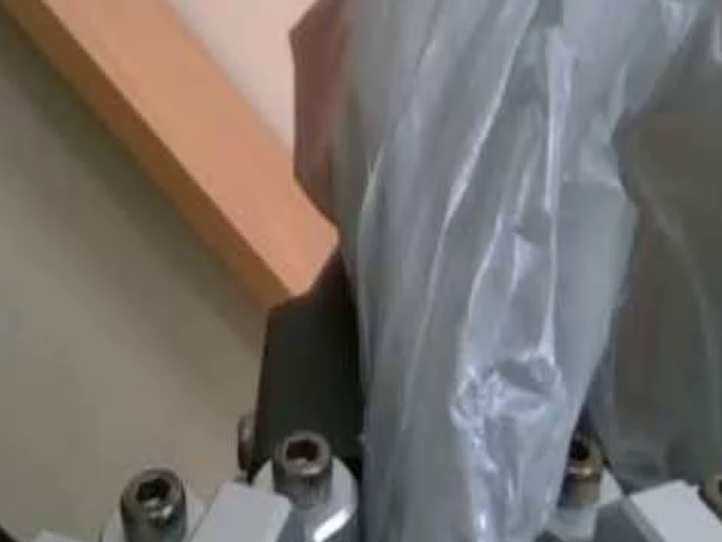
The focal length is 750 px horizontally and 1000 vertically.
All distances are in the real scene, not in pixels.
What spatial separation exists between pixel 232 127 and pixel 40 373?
0.198 meters

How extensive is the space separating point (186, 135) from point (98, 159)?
44 mm

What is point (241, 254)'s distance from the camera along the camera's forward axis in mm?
305

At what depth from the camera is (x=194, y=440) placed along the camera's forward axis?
33.9 centimetres

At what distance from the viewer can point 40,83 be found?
292 mm

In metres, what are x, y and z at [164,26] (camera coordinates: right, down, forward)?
(-0.135, -0.125, 0.507)

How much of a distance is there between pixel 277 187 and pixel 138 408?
0.162 metres

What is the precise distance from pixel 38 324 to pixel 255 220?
0.327 feet

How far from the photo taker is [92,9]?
0.341 m

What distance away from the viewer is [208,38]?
2.056 feet

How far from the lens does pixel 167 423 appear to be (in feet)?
1.099

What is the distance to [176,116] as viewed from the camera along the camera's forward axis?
343 mm

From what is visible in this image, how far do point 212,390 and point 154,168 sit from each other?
8.2 cm

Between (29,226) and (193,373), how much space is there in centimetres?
8.3

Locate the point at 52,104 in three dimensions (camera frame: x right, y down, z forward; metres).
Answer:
(-0.124, -0.050, 0.294)

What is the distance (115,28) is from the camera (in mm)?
356

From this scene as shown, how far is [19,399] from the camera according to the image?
32.2cm

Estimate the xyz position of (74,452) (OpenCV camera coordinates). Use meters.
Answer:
(-0.130, 0.062, 0.331)
